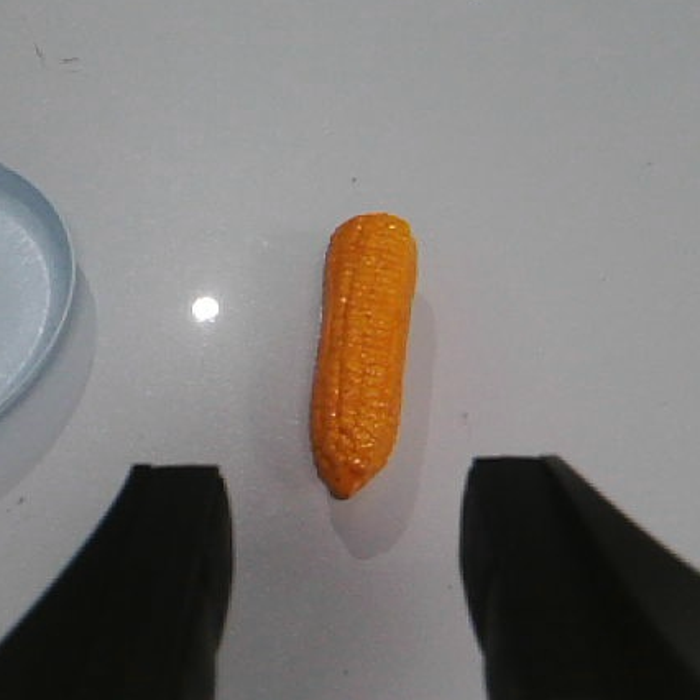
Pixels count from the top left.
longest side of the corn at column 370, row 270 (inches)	5
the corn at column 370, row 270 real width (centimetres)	4
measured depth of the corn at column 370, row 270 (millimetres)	363
